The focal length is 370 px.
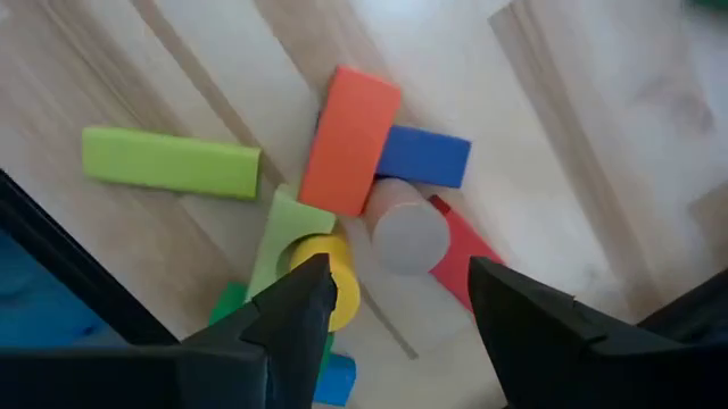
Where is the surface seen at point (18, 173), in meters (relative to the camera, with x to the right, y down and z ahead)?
(-0.167, -0.016, 0.173)

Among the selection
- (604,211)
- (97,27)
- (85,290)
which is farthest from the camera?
(604,211)

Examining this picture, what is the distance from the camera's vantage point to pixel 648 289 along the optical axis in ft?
0.795

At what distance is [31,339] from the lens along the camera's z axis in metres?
0.197

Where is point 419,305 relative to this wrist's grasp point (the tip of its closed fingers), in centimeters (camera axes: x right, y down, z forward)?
(1.9, 4.1, 11.3)

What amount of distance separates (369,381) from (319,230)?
0.399ft

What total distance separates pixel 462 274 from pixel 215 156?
13.2cm

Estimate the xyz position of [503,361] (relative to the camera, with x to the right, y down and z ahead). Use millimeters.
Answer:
(32, 37, 88)

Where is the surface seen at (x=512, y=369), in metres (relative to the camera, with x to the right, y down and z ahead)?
(0.033, 0.037, 0.084)

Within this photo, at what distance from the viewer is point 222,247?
195mm

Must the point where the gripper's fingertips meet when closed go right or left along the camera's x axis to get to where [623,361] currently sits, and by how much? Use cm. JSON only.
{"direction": "right", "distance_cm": 2.4}

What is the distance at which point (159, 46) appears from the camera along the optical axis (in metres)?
0.166

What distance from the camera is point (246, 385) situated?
0.056m

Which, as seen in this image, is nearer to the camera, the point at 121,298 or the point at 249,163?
the point at 249,163

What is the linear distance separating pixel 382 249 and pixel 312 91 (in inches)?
3.46

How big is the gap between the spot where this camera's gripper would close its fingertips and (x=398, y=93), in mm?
83

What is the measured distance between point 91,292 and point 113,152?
0.083 metres

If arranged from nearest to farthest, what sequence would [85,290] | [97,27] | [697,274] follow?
[97,27]
[85,290]
[697,274]

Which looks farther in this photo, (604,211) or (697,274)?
(697,274)

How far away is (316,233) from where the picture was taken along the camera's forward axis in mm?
172

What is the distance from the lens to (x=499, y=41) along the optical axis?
18.5 cm

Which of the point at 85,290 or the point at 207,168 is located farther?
the point at 85,290

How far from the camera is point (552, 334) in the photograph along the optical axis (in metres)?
0.067

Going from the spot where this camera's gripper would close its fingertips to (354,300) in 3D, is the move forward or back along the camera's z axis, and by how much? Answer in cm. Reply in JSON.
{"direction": "forward", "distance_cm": 4.1}

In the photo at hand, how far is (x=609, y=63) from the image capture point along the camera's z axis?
19.5 cm

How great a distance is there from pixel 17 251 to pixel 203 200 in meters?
0.096

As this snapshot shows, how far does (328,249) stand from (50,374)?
12.3cm
